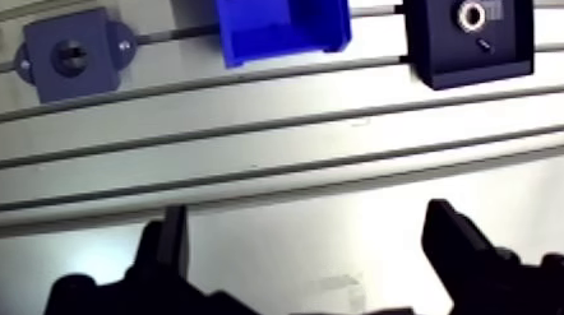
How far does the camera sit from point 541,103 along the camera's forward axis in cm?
51.2

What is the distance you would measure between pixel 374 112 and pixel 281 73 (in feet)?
0.344

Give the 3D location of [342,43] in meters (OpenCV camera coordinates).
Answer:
(0.050, -0.091, 0.387)

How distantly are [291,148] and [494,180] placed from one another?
9.59 inches

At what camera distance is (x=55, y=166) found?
0.458 metres

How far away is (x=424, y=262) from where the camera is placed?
1.850ft

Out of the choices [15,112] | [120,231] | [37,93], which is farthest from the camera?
[120,231]

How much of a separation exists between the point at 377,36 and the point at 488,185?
0.221 meters

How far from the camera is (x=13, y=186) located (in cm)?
45.9

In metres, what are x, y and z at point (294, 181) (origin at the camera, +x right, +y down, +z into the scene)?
(0.012, 0.025, 0.505)

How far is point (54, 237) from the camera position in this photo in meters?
0.476

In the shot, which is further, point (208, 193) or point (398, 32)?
point (208, 193)

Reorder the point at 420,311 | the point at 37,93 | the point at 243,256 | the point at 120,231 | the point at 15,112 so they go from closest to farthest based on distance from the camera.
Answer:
the point at 37,93 < the point at 15,112 < the point at 120,231 < the point at 243,256 < the point at 420,311

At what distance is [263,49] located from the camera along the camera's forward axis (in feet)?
1.344

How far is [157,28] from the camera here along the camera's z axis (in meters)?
0.420

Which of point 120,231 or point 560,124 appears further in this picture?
point 560,124

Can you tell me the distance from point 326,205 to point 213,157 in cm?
12.8

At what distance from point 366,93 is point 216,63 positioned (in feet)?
0.490

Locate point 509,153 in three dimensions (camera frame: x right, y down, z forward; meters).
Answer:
(0.269, -0.004, 0.531)

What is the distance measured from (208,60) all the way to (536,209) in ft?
1.430

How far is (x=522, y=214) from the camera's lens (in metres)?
0.557

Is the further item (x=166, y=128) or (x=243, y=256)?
(x=243, y=256)

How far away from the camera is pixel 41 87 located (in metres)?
0.399
